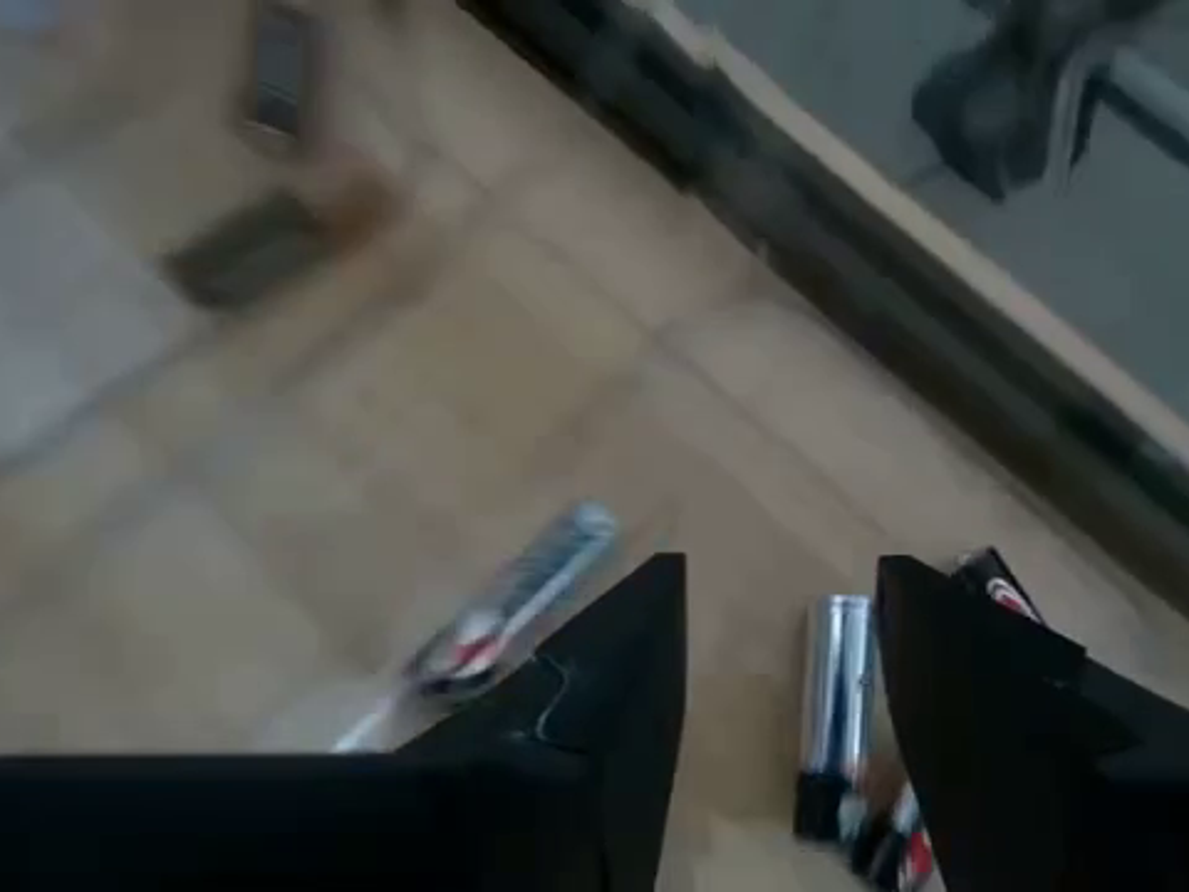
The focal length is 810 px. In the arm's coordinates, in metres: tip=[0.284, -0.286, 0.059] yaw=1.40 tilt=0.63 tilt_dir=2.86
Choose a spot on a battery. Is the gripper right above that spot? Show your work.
Battery: pixel (838, 677)
Going straight down, the gripper lands at: (722, 620)
Error right in the image ≈ 0.024 m
Error up in the image ≈ -0.012 m
Image right, in the arm's axes = (cos(yaw), sin(yaw)) = (cos(1.40), sin(1.40)) = (0.170, 0.985)
Image up, in the arm's axes = (-sin(yaw), cos(yaw)) = (-0.985, 0.170)
Move = error right · image right + error up · image up = 0.024 · (0.170, 0.985) + (-0.012) · (-0.985, 0.170) = (0.016, 0.022) m
Goal = tip + move = (0.284, -0.286) + (0.016, 0.022) = (0.300, -0.264) m
Distance to move = √(0.016² + 0.022²) = 0.027 m
Lined up (within 0.02 m)? 0.027 ≥ 0.02, so no
